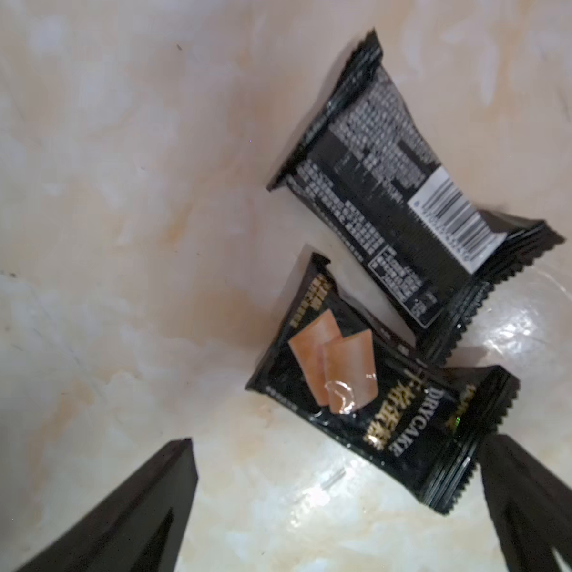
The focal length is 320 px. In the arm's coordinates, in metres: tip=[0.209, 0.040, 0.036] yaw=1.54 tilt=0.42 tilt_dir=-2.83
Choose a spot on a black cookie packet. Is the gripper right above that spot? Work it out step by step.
Black cookie packet: at (364, 171)
Going straight down, the gripper lands at: (341, 438)
Error right in the image ≈ 0.006 m
Error up in the image ≈ 0.082 m
Image right, in the arm's axes = (cos(yaw), sin(yaw)) = (cos(1.54), sin(1.54)) = (0.031, 1.000)
Image up, in the arm's axes = (-sin(yaw), cos(yaw)) = (-1.000, 0.031)
Move = error right × image right + error up × image up = 0.006 × (0.031, 1.000) + 0.082 × (-1.000, 0.031) = (-0.082, 0.009) m
Goal = tip + move = (0.209, 0.040) + (-0.082, 0.009) = (0.127, 0.049) m
Length of the move = √((-0.082)² + 0.009²) = 0.082 m
Lined up (within 0.02 m)? 0.082 ≥ 0.02, so no
